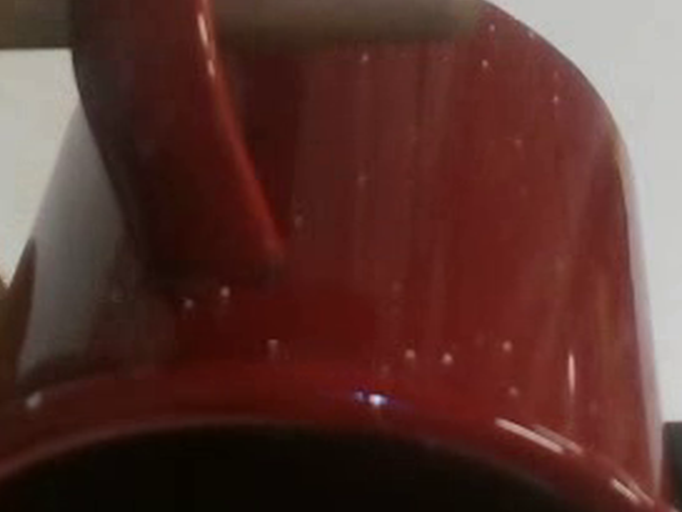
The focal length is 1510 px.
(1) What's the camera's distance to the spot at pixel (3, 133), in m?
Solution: approximately 0.334 m
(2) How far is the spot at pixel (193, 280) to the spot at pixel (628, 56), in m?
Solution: approximately 0.336 m
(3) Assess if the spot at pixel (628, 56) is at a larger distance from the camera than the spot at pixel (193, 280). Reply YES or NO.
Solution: YES
